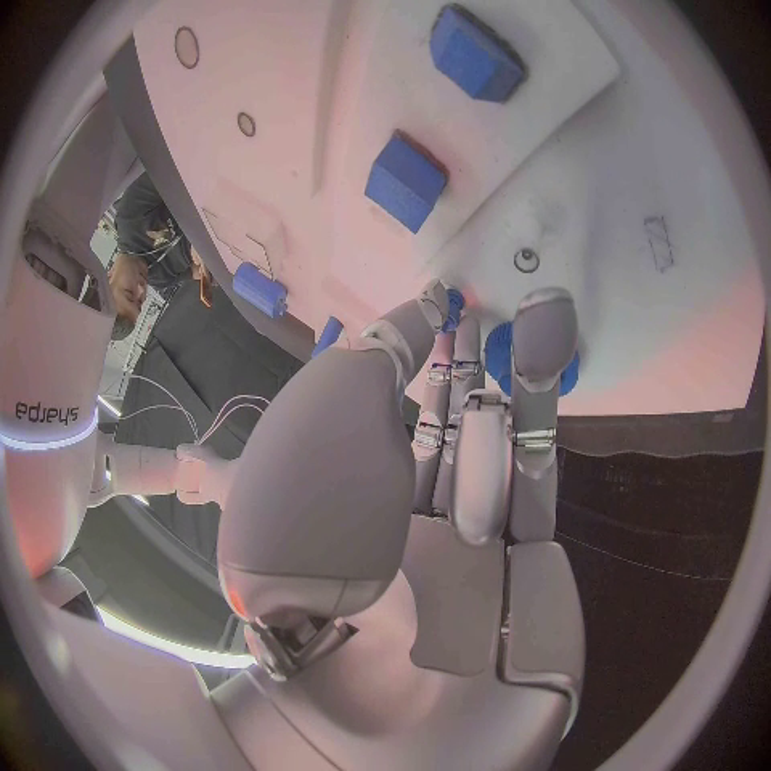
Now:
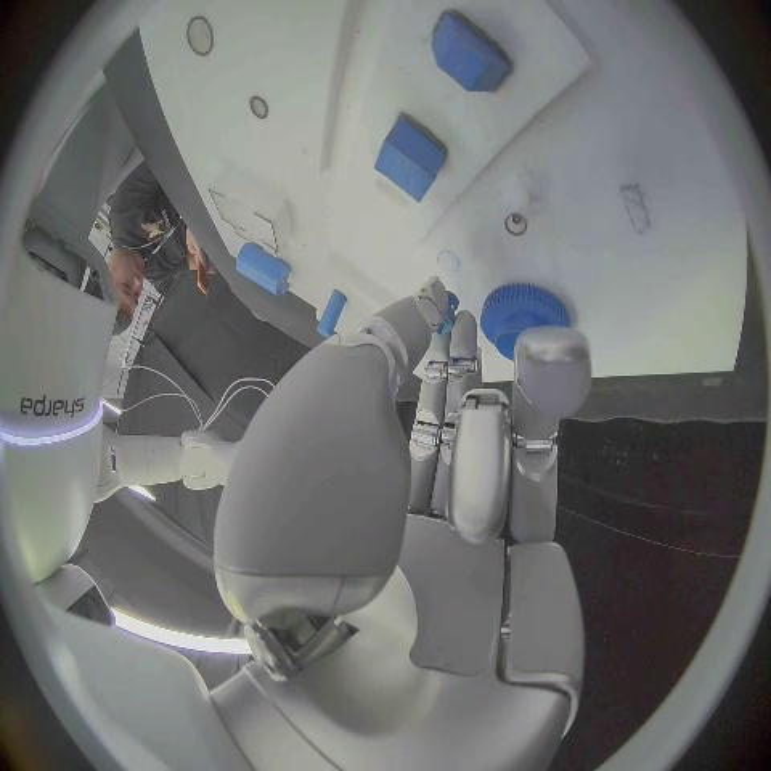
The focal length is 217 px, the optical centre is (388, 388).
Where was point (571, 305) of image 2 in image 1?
[581, 344]
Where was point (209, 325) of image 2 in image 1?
[211, 337]
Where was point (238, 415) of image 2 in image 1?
[236, 428]
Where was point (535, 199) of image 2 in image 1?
[549, 232]
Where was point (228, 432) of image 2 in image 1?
[224, 448]
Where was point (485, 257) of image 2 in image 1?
[490, 293]
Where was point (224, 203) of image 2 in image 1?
[217, 223]
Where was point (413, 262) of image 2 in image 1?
[411, 295]
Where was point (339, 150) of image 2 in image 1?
[331, 172]
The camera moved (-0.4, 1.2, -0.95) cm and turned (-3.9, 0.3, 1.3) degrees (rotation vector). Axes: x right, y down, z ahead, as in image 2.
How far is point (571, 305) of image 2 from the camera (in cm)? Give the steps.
Same point in image 1: (581, 344)
Lens distortion: too large to triangulate
Depth ≈ 9.5 cm
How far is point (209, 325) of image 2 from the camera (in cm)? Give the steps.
Same point in image 1: (211, 337)
Lens distortion: too large to triangulate
Depth ≈ 118.3 cm
